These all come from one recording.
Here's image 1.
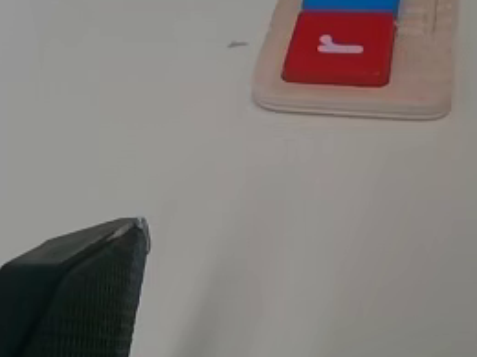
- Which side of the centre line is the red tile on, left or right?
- Right
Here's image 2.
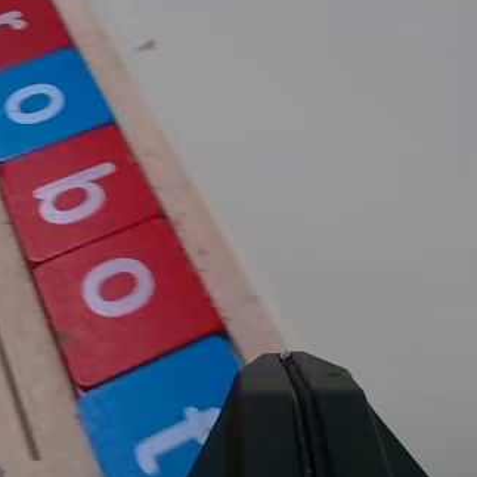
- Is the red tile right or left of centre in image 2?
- Left
